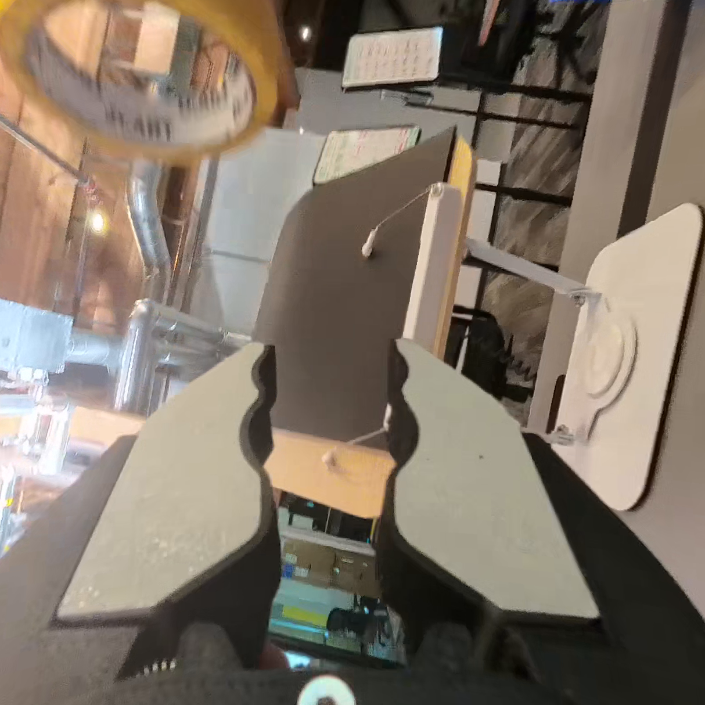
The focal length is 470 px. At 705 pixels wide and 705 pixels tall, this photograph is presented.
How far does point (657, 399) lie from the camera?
0.33 metres

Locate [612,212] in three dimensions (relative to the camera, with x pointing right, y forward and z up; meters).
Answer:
(0.253, 0.484, 0.134)

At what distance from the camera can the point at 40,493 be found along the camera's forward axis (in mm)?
3333

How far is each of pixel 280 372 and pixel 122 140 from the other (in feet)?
1.05

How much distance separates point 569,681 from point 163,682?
0.05 meters

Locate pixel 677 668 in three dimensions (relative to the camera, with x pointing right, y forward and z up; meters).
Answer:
(0.039, 0.056, -0.038)

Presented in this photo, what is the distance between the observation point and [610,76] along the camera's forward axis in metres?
0.57

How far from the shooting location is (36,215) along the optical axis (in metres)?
2.94

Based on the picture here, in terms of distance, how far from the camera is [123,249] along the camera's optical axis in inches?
163.29

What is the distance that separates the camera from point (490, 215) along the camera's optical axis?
15.627ft

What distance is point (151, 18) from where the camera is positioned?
10.696 ft

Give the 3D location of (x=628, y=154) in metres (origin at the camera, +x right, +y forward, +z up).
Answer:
(0.261, 0.478, 0.186)

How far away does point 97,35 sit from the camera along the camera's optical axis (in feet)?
10.13

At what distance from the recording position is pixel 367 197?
1.580ft
